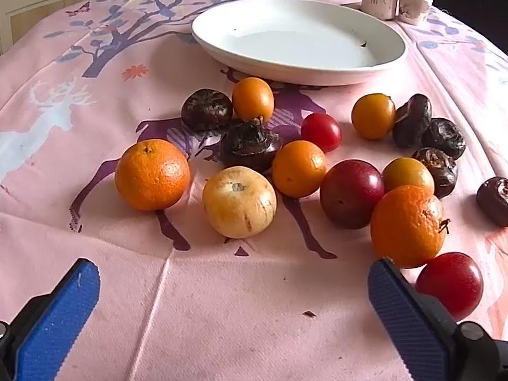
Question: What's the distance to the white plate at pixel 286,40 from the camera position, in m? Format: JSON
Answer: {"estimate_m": 0.388}

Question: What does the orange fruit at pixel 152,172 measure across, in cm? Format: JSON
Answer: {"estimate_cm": 4.6}

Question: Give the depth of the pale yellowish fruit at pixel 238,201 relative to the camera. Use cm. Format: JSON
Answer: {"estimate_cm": 17.3}

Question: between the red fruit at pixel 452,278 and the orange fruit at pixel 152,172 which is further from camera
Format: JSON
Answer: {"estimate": "orange fruit"}

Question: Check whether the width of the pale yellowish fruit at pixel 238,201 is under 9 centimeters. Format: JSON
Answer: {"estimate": true}

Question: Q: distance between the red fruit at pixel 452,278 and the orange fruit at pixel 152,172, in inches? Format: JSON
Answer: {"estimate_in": 6.7}

